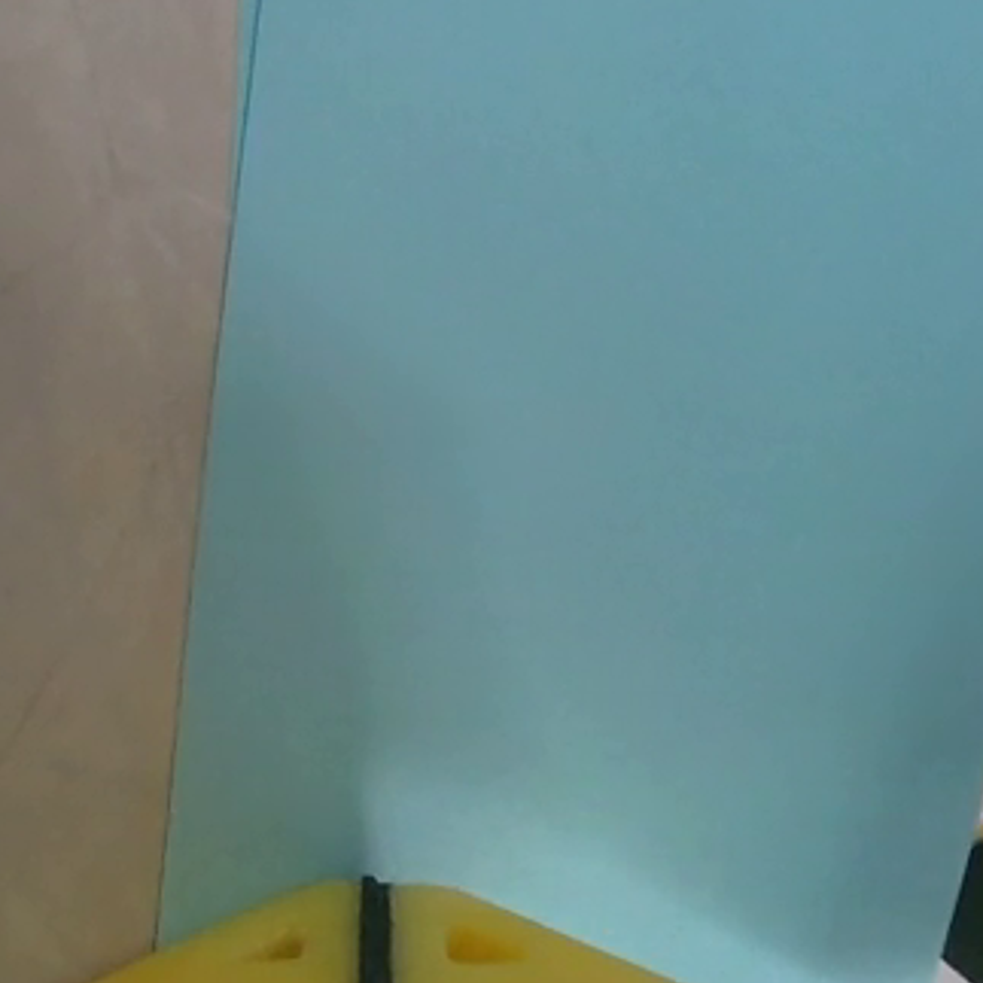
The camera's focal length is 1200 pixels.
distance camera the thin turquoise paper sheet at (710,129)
0.082 m
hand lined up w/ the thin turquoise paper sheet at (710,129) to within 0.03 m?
no
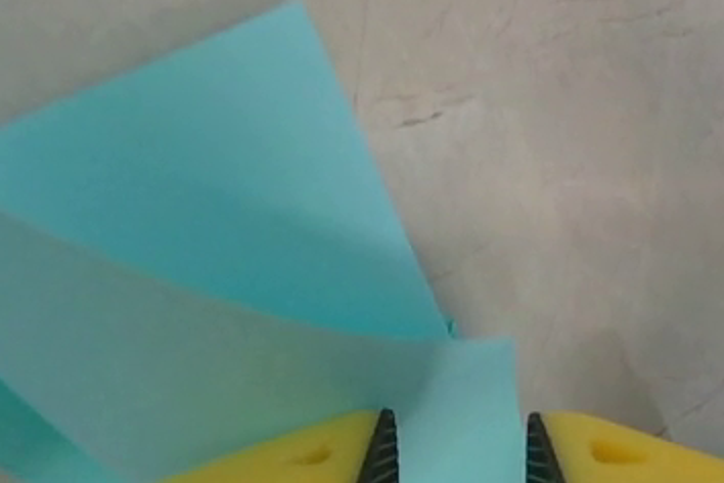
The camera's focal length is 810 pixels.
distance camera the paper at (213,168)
0.115 m
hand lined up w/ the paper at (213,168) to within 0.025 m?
no
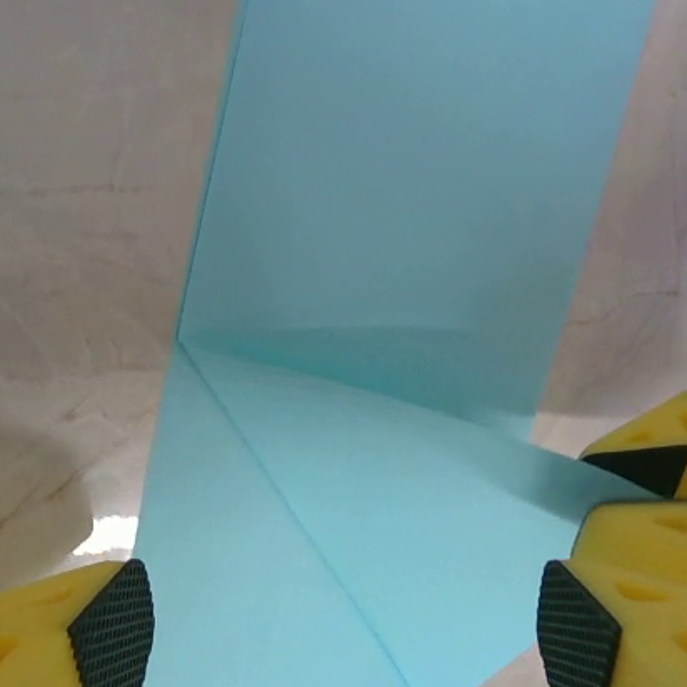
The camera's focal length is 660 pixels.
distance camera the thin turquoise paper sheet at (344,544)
0.135 m
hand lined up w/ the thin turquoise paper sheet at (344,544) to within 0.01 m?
no
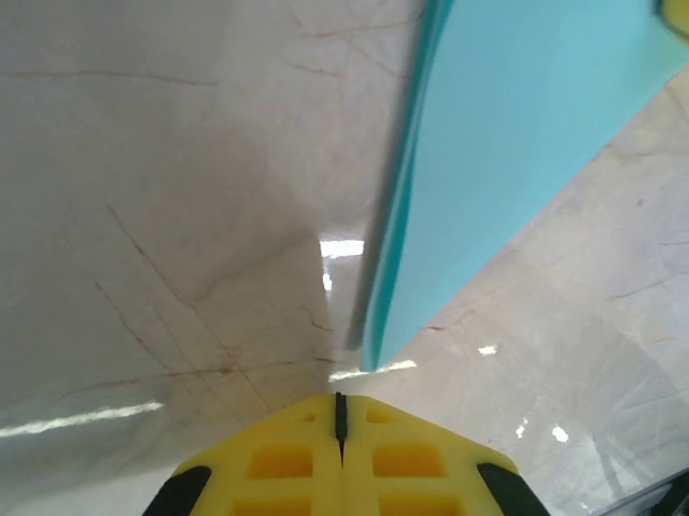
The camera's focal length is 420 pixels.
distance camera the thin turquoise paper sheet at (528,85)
0.079 m
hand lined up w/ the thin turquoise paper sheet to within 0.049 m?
no
